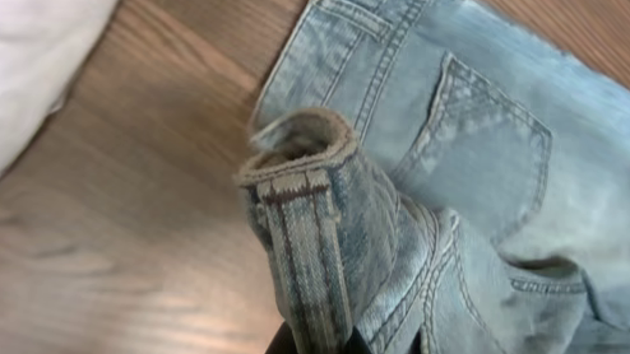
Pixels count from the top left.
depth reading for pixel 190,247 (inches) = 11
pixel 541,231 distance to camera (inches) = 12
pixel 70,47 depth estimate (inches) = 9
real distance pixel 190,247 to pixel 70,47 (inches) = 6
